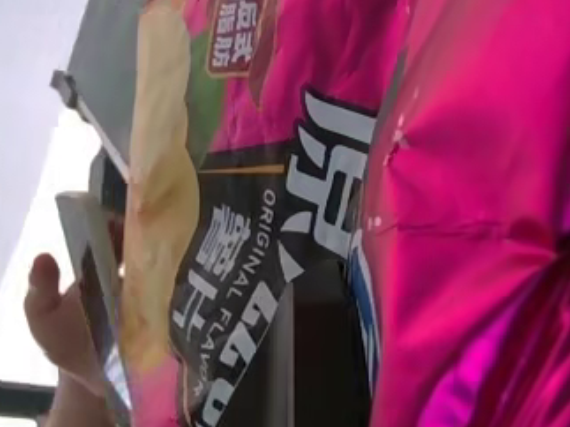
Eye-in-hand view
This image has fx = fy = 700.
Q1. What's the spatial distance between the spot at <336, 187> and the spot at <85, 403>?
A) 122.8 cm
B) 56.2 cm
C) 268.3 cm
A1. B

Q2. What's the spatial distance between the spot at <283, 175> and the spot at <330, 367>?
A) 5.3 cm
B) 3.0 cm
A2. A

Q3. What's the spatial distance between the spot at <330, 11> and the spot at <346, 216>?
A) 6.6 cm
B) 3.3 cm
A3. B

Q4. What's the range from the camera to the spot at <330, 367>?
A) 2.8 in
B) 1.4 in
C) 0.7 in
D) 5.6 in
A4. A

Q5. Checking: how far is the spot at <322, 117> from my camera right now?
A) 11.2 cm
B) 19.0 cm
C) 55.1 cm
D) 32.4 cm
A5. A

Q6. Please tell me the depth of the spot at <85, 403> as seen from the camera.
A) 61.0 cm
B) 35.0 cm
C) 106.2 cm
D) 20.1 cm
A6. A

